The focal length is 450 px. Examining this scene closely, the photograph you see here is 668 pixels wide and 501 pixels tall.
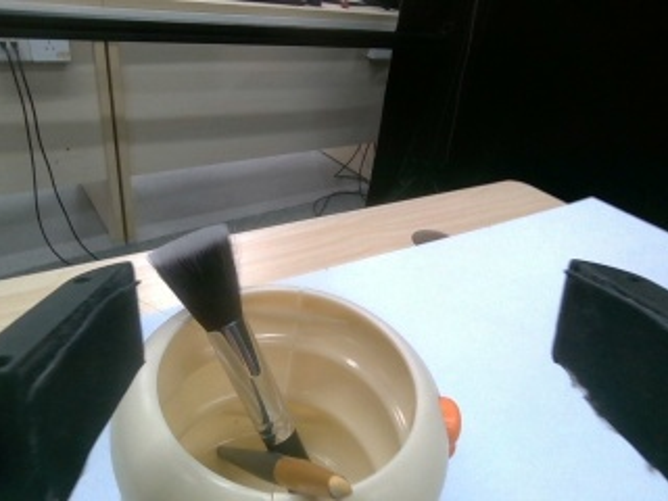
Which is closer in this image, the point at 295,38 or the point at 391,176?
the point at 295,38

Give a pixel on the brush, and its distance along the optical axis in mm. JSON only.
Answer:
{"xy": [224, 330], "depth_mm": 143}

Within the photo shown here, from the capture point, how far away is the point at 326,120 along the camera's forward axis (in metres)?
1.767

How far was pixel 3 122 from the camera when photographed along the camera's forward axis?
1.057 m

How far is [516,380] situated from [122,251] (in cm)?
142.4

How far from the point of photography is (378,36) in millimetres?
1186

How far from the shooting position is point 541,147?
122.9 centimetres

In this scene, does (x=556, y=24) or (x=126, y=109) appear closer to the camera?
(x=556, y=24)

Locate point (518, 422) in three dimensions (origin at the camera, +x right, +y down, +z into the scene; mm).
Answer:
(104, 98, 263)

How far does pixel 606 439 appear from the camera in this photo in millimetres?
264

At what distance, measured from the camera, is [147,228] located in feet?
5.055

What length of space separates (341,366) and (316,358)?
0.011 m

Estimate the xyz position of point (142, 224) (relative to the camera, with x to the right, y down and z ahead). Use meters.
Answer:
(-0.671, -0.092, 1.543)

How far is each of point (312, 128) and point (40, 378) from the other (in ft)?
5.739

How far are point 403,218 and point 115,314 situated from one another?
44.3 cm

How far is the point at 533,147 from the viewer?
4.100 ft

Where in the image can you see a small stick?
(297, 472)

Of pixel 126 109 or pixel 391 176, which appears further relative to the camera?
pixel 391 176

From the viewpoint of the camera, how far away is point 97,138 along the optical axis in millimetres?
1234
